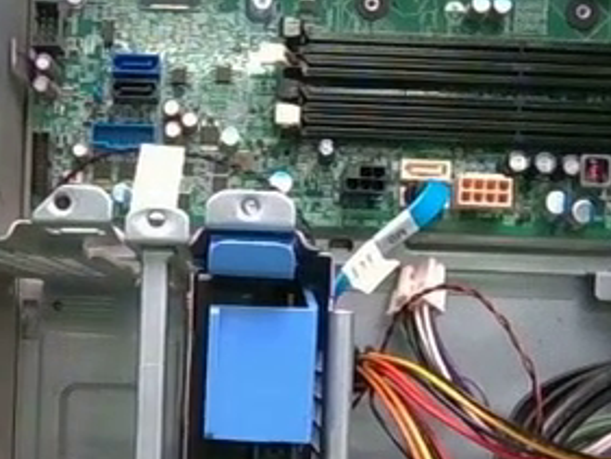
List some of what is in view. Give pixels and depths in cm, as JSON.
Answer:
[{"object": "disk", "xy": [259, 370], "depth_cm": 16.3}]

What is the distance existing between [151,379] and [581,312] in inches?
8.13

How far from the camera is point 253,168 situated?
1.010 feet

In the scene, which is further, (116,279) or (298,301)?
(116,279)

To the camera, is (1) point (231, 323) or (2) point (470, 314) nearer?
(1) point (231, 323)

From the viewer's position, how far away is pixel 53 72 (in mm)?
300

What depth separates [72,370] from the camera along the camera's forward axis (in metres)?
0.309

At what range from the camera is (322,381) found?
175mm

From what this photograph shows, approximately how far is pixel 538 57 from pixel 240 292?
7.41 inches

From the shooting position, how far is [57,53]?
30.2 centimetres

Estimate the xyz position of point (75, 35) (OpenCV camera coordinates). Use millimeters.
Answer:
(-82, -68, 308)

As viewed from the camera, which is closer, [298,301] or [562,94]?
[298,301]

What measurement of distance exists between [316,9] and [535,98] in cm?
8.3

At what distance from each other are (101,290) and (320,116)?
0.329 ft

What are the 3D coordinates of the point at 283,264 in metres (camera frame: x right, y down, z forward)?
(-0.004, 0.007, 0.161)

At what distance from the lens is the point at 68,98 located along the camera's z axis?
305mm

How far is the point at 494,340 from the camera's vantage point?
1.050 ft

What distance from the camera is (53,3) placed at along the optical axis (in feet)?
0.981
